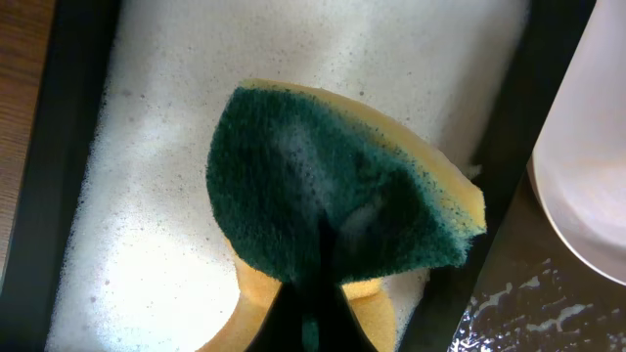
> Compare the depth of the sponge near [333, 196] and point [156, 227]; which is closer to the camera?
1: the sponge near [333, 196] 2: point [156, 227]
1
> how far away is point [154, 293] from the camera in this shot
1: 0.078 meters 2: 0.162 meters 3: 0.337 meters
2
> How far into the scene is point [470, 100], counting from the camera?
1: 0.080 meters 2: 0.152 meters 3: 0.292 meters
2
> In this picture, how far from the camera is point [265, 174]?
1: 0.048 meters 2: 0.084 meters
2
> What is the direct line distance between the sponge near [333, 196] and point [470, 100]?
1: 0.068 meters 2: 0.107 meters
2
